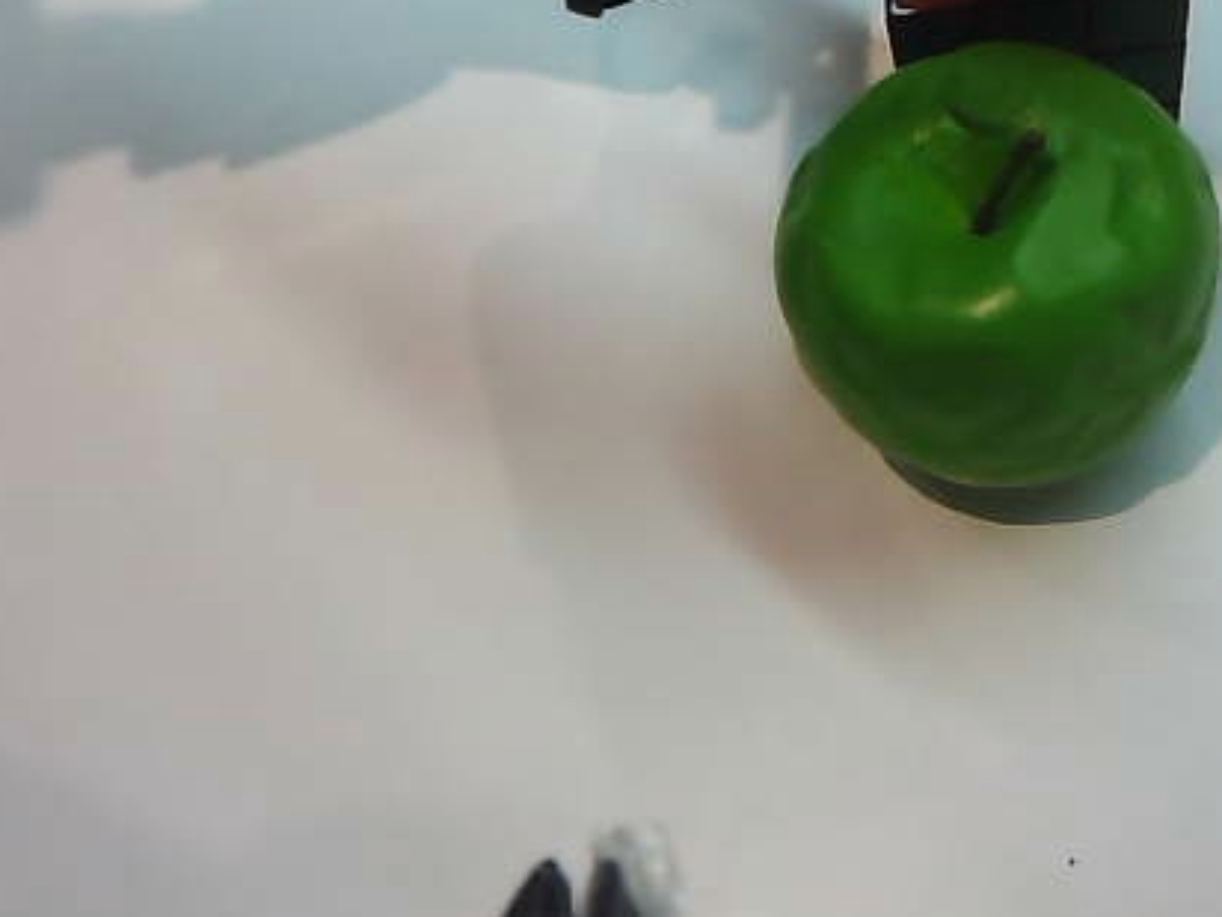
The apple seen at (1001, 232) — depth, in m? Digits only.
0.228
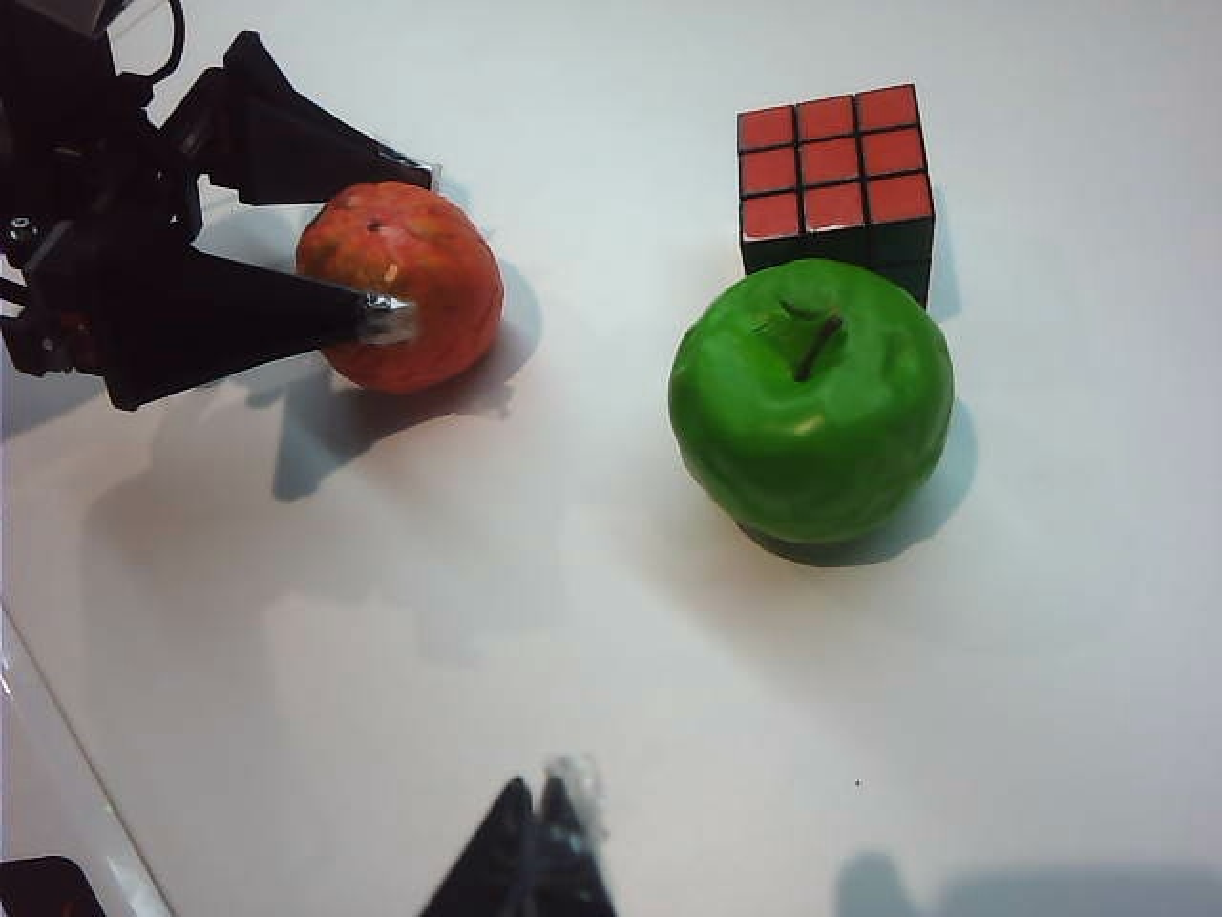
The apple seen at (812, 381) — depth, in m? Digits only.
0.228
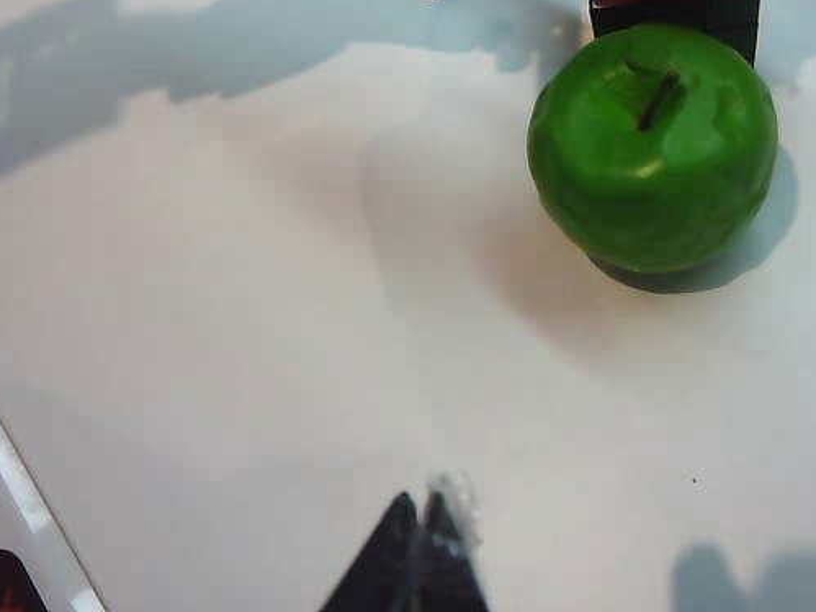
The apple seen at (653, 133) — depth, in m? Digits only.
0.221
